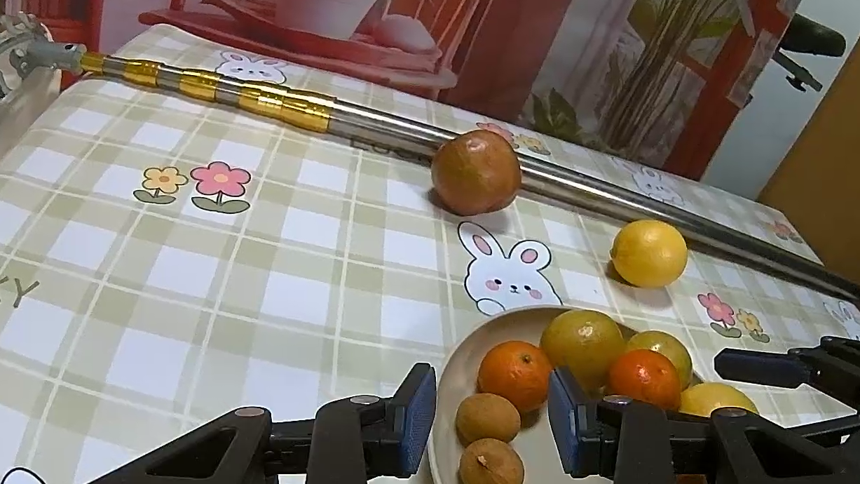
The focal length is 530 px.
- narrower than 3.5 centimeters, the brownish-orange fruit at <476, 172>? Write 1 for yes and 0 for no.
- 0
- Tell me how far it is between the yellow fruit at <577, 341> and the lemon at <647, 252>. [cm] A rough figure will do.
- roughly 15 centimeters
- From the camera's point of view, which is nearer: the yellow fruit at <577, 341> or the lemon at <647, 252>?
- the yellow fruit
